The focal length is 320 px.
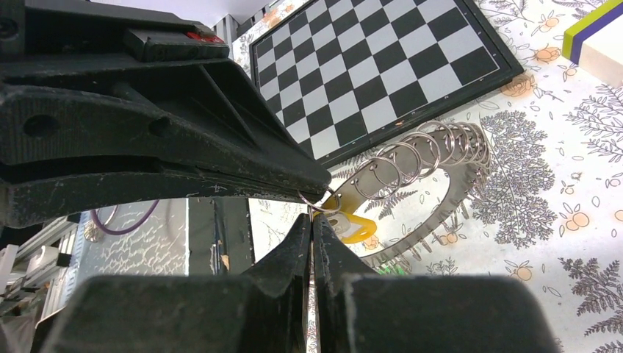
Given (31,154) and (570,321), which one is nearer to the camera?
(31,154)

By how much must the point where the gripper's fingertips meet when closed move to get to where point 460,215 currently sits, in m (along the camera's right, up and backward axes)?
(0.137, -0.015, -0.146)

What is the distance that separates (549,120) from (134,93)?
0.327 metres

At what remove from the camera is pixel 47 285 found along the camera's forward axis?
0.717 m

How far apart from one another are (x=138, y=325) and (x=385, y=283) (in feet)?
0.081

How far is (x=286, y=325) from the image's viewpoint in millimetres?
51

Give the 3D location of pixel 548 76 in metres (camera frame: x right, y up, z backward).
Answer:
(0.222, 0.098, -0.298)

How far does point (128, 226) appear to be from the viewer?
0.609 metres

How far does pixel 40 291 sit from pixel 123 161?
0.888 meters

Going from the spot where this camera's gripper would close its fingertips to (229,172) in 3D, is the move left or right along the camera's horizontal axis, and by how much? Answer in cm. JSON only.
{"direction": "left", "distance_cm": 3.5}

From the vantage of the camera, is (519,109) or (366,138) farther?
(366,138)

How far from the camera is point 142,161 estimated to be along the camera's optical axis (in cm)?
12.0

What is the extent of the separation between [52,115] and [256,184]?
0.243 feet

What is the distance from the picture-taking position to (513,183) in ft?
0.922

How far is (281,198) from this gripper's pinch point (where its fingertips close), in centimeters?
1.8

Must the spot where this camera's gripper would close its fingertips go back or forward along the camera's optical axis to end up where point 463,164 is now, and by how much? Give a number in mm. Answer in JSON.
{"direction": "forward", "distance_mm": 27}

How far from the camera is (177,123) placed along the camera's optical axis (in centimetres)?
11.1

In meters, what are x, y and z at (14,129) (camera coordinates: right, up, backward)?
(-0.078, 0.013, -0.082)

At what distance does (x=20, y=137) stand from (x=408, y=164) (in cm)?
14.4

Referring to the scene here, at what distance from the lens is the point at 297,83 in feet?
1.508

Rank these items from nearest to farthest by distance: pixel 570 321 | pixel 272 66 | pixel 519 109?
pixel 570 321 → pixel 519 109 → pixel 272 66

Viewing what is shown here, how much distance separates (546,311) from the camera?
9.33 inches

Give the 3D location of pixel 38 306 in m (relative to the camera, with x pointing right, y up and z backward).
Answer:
(-0.653, -0.299, -0.745)

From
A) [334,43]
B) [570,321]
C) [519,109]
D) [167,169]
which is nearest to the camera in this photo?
[167,169]

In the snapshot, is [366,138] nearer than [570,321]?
No

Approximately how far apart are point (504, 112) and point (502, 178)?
6.9 cm

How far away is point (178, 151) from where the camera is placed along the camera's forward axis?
118 mm
